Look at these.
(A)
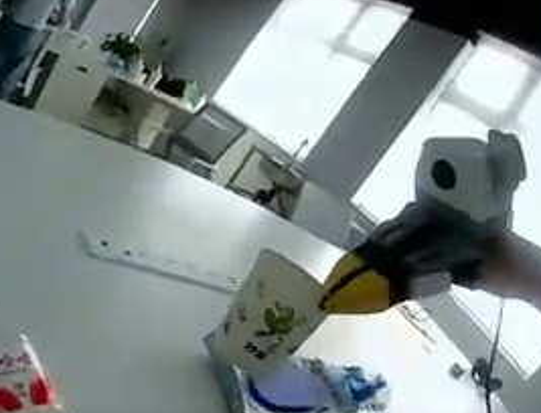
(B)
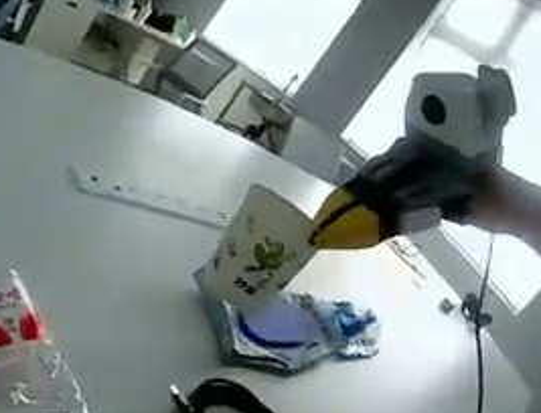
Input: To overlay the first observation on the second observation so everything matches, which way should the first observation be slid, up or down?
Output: Up
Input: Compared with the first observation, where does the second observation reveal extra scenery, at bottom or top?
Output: Bottom
